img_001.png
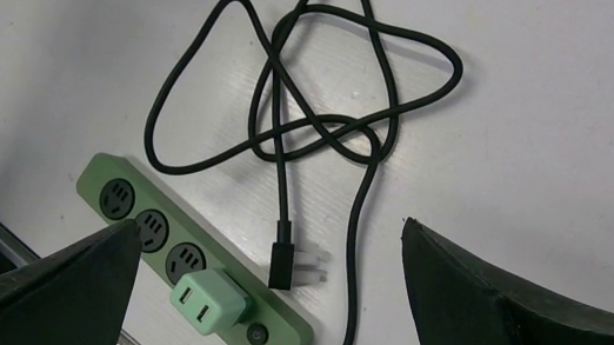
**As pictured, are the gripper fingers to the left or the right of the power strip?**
right

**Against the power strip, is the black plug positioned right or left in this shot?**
right

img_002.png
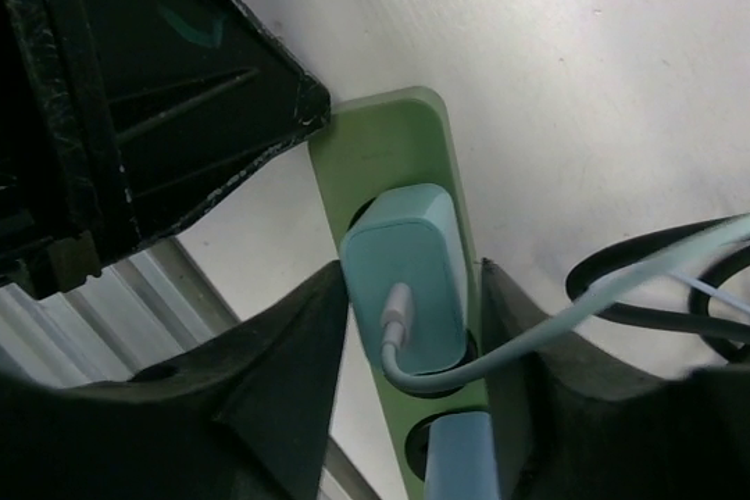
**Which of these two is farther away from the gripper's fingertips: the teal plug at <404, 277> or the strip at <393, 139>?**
the strip

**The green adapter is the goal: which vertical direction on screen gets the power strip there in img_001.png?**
down

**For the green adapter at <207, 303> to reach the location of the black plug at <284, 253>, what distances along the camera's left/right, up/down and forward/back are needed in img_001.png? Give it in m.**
0.051 m to the right, 0.027 m up and 0.036 m forward

